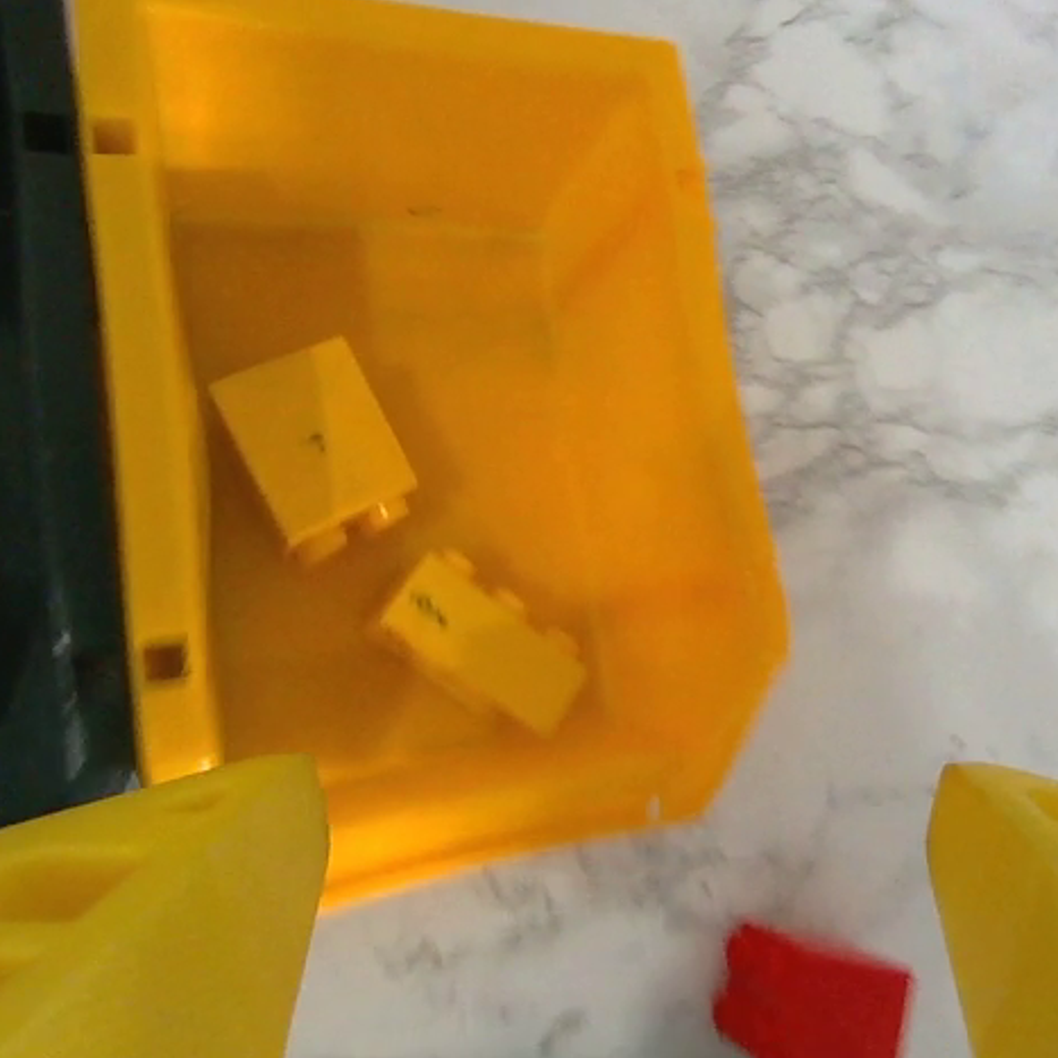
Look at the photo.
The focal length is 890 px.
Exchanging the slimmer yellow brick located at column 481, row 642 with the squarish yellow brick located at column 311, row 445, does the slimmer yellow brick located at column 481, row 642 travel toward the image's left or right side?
left
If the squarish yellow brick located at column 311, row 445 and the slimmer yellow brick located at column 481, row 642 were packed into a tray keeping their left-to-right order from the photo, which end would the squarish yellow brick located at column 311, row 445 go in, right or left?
left
